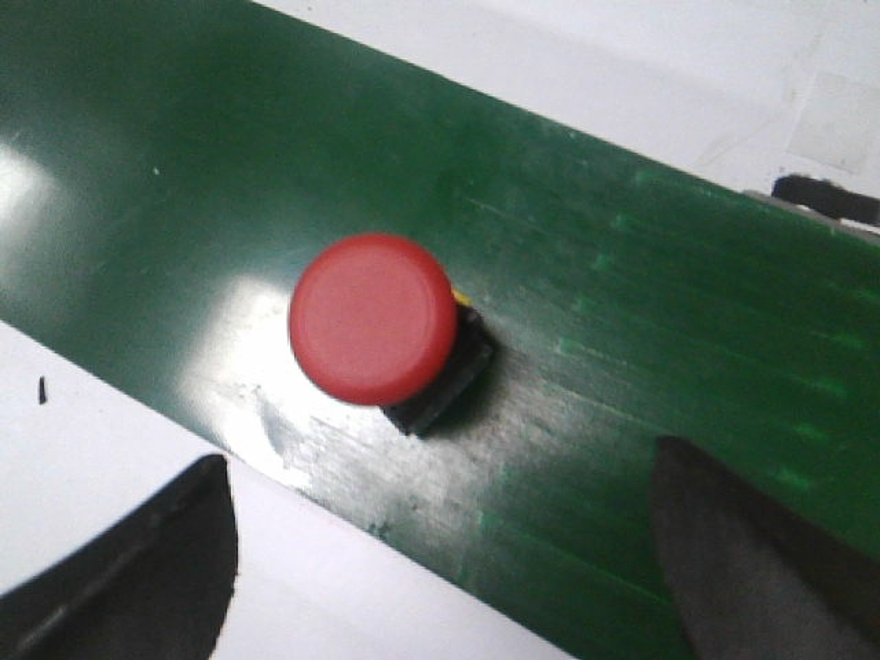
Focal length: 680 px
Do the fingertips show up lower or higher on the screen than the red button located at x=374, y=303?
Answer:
lower
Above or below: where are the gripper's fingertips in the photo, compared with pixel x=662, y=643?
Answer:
above
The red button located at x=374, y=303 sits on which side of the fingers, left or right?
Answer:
left
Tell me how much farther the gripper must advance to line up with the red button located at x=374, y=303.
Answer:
1.7 in
